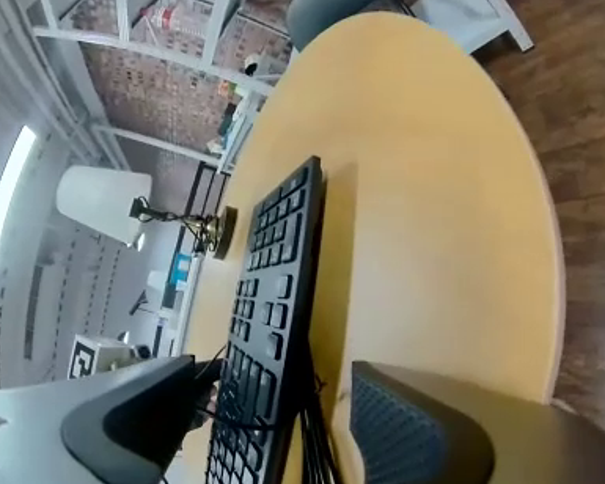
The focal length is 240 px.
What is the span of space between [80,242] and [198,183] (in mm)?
2520

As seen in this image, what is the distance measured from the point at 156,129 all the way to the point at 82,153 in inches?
43.69

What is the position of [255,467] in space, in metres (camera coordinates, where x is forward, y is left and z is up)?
(0.115, 0.026, -0.144)

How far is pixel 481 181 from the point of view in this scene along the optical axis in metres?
0.083

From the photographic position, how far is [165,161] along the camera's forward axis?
3.296 meters

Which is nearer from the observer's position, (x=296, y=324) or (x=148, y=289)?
(x=296, y=324)

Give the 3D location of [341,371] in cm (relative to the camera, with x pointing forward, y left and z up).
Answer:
(12.0, -2.3, -7.0)

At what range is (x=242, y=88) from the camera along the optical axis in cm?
124.0

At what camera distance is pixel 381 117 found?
0.148m

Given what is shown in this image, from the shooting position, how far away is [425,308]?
0.301 feet

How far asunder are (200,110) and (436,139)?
261.7 centimetres

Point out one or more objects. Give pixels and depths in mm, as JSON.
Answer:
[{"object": "keyboard", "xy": [267, 324], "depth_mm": 160}]

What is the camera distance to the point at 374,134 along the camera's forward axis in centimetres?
15.0

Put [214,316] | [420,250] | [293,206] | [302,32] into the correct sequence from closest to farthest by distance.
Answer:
1. [420,250]
2. [293,206]
3. [214,316]
4. [302,32]

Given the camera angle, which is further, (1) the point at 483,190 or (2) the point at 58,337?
(2) the point at 58,337

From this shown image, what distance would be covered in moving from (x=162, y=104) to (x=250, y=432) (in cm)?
281.5

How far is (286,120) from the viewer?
1.144 ft

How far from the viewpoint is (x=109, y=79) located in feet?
5.282
